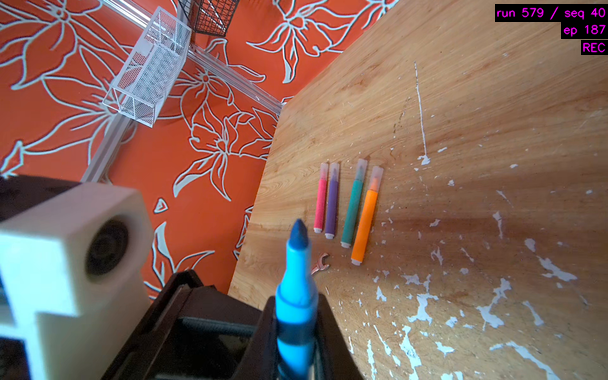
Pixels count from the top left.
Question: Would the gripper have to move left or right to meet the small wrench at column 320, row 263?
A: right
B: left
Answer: A

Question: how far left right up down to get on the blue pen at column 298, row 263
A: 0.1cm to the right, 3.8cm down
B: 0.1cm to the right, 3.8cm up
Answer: B

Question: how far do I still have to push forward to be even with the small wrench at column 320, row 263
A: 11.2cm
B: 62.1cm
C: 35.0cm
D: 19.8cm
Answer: D

